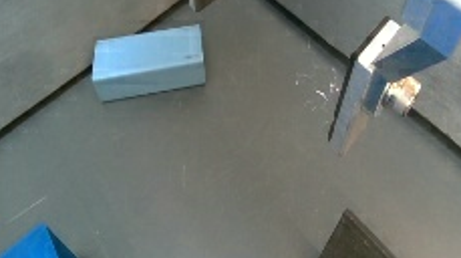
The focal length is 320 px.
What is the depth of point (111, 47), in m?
0.297
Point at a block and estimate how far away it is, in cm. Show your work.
Position in the image: (166, 61)
Endpoints: (93, 72), (202, 53)
Apparent span = √((202 − 93)² + (72 − 53)²) = 111 px
Physical span ≈ 9.9 cm
Distance = focal length × physical span / apparent span = 320 × 9.9 / 111 = 28.5 cm
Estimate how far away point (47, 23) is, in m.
0.290
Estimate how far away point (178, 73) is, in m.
0.293
